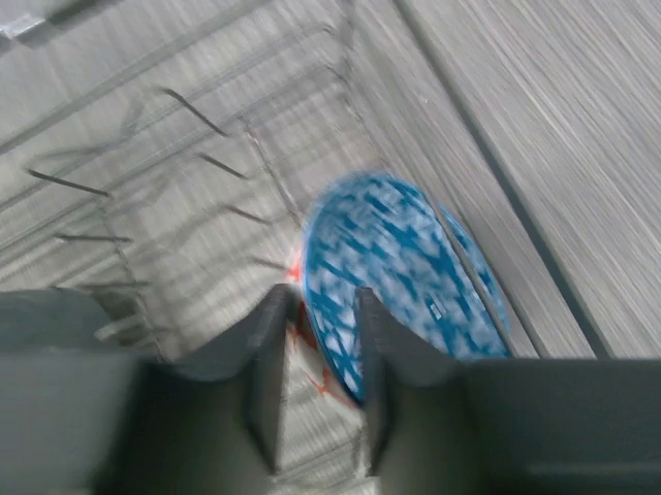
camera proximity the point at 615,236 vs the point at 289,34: the point at 615,236
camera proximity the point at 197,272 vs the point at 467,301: the point at 467,301
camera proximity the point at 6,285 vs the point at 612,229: the point at 612,229
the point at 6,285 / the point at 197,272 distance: 14.7 cm
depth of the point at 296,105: 26.6 cm
